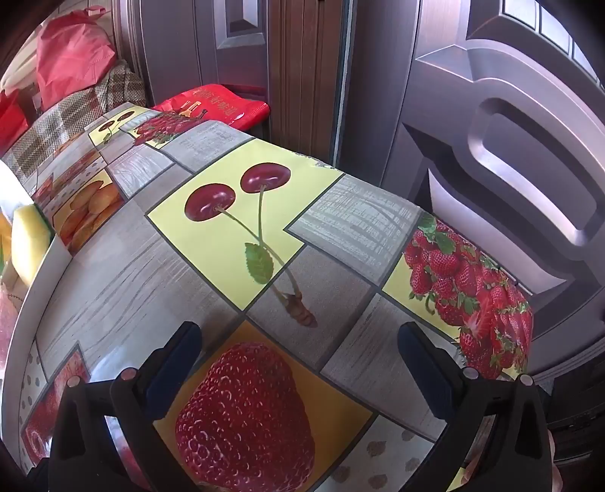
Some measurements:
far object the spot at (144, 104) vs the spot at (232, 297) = spot at (144, 104)
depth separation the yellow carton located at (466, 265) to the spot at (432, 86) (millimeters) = no yellow carton in this image
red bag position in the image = (216, 103)
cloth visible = yes
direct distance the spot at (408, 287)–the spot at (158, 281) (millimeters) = 143
